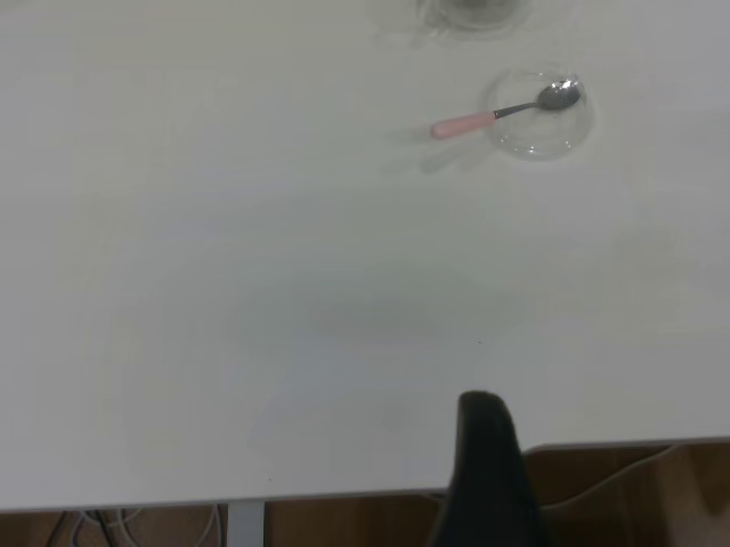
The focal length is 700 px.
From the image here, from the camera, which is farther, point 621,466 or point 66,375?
point 621,466

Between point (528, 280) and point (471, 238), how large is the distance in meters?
0.053

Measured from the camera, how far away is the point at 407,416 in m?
0.470

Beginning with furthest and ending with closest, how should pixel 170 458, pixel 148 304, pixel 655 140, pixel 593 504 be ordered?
pixel 593 504 > pixel 655 140 > pixel 148 304 > pixel 170 458

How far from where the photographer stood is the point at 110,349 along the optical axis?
0.494m

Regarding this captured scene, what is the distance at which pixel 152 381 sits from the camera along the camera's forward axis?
1.586ft

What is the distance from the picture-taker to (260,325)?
1.638 feet

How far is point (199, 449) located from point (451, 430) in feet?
0.549

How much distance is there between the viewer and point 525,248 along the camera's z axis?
0.520m

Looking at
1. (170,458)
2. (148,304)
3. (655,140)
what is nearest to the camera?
(170,458)

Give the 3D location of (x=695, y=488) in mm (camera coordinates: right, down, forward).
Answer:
(531, 341, 1162)

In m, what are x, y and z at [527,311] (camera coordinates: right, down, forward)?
(0.111, 0.022, 0.500)

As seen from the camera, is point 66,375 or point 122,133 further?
point 122,133

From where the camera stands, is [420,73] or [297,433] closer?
[297,433]

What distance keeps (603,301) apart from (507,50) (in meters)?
0.238

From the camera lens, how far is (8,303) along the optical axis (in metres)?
0.509

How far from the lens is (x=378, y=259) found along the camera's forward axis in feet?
1.705

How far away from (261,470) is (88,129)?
12.42 inches

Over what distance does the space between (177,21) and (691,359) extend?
50.0cm

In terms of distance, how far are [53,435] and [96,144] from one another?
235 millimetres

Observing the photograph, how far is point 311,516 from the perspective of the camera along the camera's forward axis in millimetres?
1159

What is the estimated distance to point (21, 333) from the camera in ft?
1.638

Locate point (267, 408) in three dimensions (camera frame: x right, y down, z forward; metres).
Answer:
(-0.071, 0.086, 0.474)
